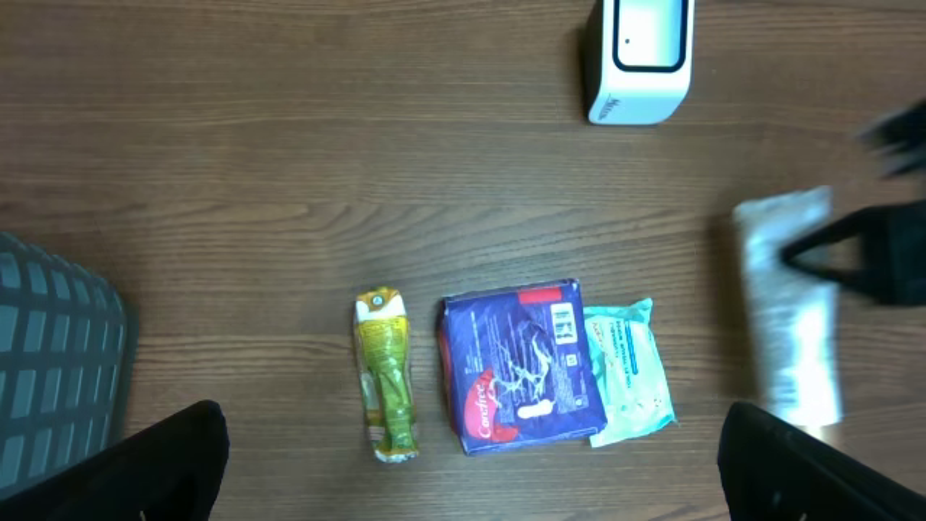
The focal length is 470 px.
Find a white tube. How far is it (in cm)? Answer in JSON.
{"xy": [789, 298], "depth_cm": 39.6}
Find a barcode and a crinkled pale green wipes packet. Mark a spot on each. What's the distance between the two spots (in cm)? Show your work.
Barcode: at (560, 310), depth: about 39.6 cm
Crinkled pale green wipes packet: at (628, 369), depth: about 41.9 cm
Offset across the image: about 8.6 cm
Depth offset = 41.9 - 39.6 = 2.3 cm
Straight-line distance = sqrt(offset across the image^2 + depth offset^2) = sqrt(8.6^2 + 2.3^2) = 8.9 cm
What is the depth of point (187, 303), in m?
0.422
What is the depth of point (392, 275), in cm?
44.5
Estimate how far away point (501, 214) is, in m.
0.468
